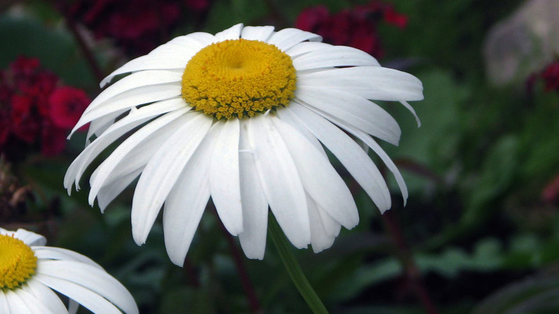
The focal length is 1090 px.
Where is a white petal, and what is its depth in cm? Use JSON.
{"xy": [187, 201], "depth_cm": 24.2}
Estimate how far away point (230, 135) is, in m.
0.246
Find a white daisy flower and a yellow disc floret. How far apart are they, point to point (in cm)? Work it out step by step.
White daisy flower: at (244, 136), depth: about 24.7 cm
Yellow disc floret: at (238, 78), depth: about 24.9 cm
Offset in the image plane: about 1.4 cm
Depth offset = 24.9 - 24.7 = 0.2 cm
Total distance = sqrt(offset in the image plane^2 + depth offset^2) = sqrt(1.4^2 + 0.2^2) = 1.4 cm
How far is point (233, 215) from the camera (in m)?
0.233
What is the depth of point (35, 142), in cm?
35.7
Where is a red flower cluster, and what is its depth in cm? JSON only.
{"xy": [0, 115], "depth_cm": 34.7}
